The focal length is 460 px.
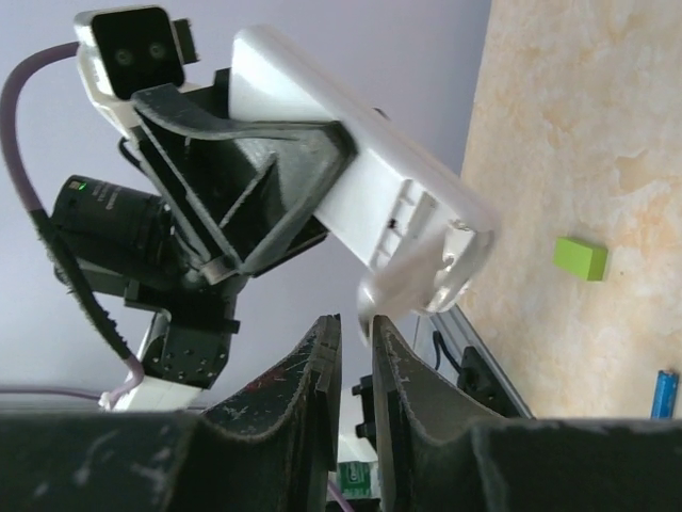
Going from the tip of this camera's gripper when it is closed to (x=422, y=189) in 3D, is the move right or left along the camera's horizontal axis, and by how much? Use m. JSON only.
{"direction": "right", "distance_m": 0.022}

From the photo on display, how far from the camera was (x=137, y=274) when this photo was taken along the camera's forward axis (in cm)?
28.6

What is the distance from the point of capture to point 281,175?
0.18 meters

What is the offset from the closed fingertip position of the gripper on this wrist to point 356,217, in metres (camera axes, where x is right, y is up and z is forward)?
(0.002, 0.036, 0.029)

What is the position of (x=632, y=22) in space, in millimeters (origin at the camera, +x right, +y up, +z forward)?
(213, 170, 322)

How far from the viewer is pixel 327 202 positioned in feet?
0.61

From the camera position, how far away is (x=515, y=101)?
492 mm

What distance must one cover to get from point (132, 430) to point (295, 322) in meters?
0.75

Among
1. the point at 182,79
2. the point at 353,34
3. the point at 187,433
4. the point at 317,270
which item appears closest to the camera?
the point at 187,433

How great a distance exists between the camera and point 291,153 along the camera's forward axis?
175 mm

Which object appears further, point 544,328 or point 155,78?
point 544,328

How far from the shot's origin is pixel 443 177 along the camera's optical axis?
14.8 centimetres

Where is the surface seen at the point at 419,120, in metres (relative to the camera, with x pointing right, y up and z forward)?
(0.114, 0.197, 0.664)

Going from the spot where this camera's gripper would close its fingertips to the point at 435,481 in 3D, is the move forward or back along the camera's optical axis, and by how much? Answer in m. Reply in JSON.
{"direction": "back", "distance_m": 0.103}

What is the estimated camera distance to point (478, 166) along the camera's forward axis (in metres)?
0.58

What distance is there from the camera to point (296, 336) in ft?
2.58

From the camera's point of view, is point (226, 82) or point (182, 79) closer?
point (226, 82)

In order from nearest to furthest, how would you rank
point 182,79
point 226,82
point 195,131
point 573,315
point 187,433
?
point 187,433 → point 195,131 → point 226,82 → point 182,79 → point 573,315

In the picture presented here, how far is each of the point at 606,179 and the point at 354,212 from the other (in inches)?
10.42

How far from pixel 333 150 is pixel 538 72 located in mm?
383

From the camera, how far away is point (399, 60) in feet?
2.06

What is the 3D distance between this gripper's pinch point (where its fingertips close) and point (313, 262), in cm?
59.0

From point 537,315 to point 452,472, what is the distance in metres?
0.44

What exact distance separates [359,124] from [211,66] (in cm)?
52.6

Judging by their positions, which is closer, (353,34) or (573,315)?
(573,315)

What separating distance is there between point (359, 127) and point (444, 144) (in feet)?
1.83

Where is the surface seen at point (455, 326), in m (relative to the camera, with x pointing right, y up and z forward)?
(0.160, -0.099, 0.635)
